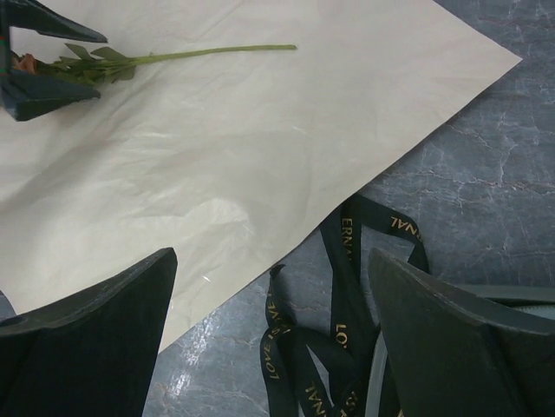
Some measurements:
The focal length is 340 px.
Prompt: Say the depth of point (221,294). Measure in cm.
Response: 33.1 cm or so.

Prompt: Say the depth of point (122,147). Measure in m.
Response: The camera is 0.389 m from point (122,147).

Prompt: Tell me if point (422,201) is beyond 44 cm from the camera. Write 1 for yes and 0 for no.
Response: 0

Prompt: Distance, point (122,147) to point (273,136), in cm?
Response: My estimate is 17.7 cm.

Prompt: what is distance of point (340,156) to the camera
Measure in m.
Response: I'd estimate 0.341 m.

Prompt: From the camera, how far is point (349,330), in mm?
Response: Roughly 301 mm from the viewpoint.

